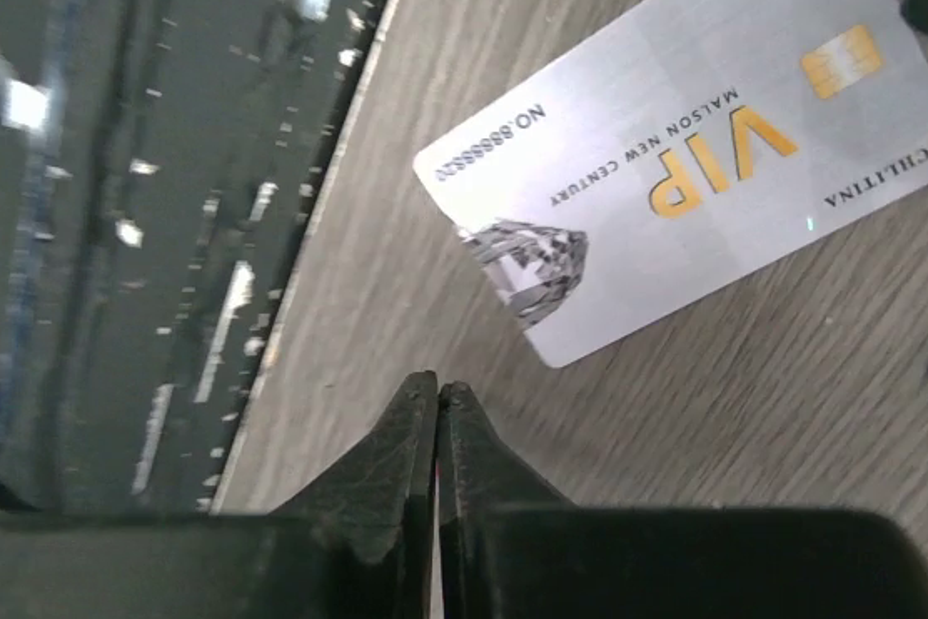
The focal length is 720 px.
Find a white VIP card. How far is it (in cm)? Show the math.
Location: (736, 122)
Endpoints: (622, 15), (751, 270)
Size in the image = sqrt((751 - 622)^2 + (270 - 15)^2) = 286 px
Actual size ≈ 5.3 cm
Distance = focal length * actual size / size in the image = 720 * 5.3 / 286 = 13.3 cm
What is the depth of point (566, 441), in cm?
16.1
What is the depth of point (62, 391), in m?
0.186
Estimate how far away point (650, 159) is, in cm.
13.5
